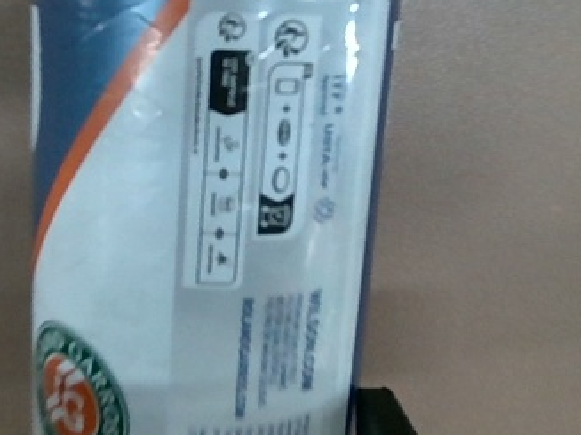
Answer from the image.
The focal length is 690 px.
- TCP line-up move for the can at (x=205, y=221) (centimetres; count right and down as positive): (1.1, -5.3)
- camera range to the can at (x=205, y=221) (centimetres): 11.6
